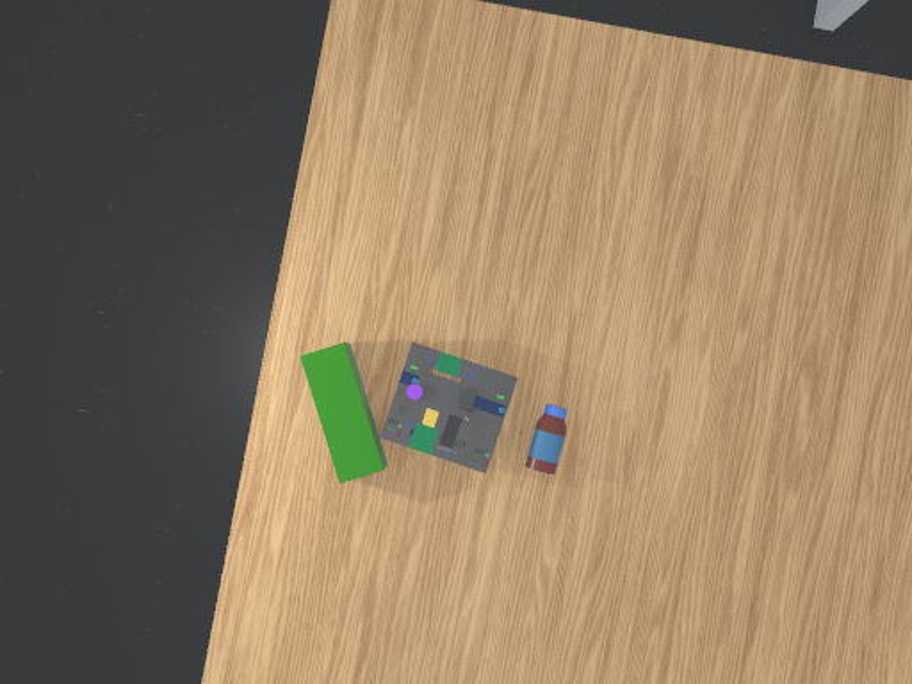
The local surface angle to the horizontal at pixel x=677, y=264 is 0 degrees.
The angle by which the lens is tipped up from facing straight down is 1 degree.
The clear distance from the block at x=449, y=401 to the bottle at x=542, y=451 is 4.6 cm.
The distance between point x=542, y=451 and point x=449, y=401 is 14.1 cm.
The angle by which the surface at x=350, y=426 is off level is 0 degrees.
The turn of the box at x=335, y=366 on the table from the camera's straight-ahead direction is 18 degrees.
